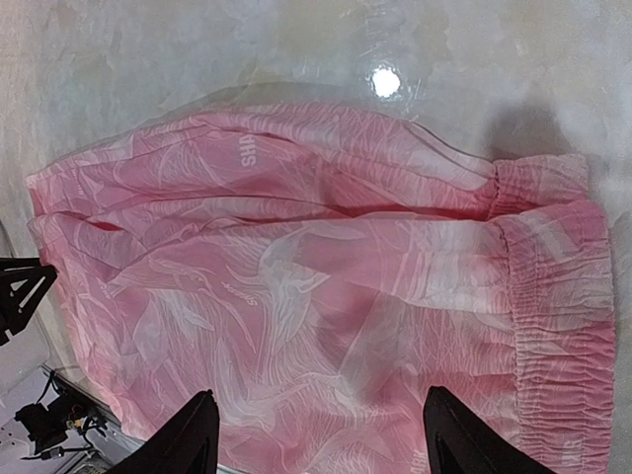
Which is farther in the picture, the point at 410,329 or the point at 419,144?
the point at 410,329

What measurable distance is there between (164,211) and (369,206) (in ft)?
0.431

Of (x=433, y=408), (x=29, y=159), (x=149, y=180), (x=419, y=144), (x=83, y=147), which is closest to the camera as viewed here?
(x=433, y=408)

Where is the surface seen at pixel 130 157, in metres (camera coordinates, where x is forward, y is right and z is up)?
(0.203, -0.128, 0.054)

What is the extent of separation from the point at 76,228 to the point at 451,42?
12.26 inches

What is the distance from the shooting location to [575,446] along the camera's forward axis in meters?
0.087

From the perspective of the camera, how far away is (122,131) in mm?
206

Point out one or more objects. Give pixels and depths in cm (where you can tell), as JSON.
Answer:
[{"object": "pink cloth", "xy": [295, 286]}, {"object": "elastic waistband", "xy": [553, 296], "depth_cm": 9.6}]

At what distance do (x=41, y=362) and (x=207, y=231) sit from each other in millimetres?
576

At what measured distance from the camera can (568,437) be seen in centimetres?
9.0

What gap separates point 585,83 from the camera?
10.1 centimetres

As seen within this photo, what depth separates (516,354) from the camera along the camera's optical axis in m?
0.108

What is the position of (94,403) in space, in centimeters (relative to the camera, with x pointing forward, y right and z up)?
(46.1, -40.0, -30.0)

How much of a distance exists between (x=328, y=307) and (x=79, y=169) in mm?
245

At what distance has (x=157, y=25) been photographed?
0.548 feet

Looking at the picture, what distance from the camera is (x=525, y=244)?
0.322 ft

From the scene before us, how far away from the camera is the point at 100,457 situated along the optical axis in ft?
2.185

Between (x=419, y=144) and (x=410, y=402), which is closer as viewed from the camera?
(x=419, y=144)
